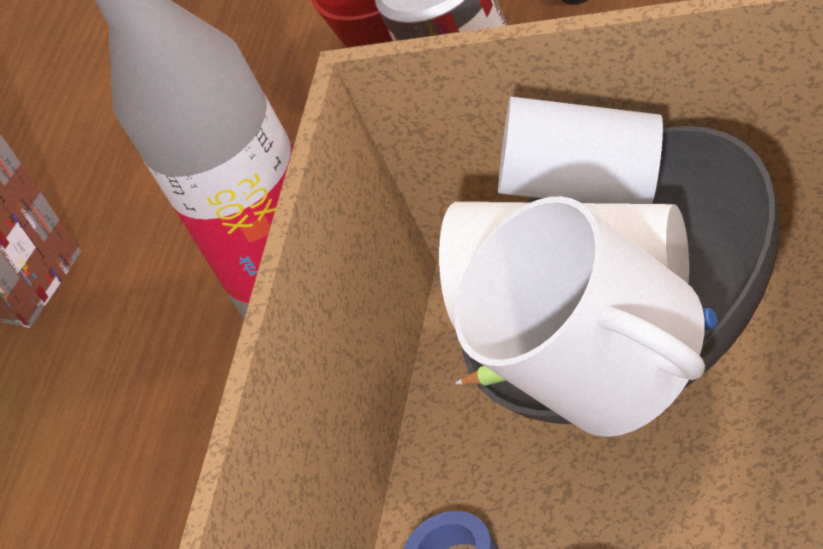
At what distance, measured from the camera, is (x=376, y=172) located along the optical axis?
117.3cm

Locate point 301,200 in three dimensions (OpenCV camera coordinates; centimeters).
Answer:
(-5.6, -3.8, 107.6)

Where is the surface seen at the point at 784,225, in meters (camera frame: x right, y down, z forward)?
(0.206, -0.027, 1.169)

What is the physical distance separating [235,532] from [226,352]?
0.298m

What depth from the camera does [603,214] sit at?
1035mm

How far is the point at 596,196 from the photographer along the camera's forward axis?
106.7 cm

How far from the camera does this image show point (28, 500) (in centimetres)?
124.0

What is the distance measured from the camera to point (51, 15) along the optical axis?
5.107 ft

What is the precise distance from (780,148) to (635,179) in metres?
0.108

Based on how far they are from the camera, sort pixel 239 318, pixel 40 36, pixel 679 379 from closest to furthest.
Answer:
pixel 679 379 < pixel 239 318 < pixel 40 36

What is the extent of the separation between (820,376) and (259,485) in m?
0.303

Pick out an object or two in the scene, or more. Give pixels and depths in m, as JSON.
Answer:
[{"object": "mug", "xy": [605, 334], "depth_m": 0.921}]

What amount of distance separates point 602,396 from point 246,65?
315 millimetres

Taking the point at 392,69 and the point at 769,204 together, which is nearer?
the point at 769,204

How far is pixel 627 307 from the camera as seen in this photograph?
3.036 ft

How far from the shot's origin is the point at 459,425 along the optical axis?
45.65 inches

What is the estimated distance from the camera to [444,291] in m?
1.047

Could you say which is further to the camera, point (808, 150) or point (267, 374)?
point (808, 150)
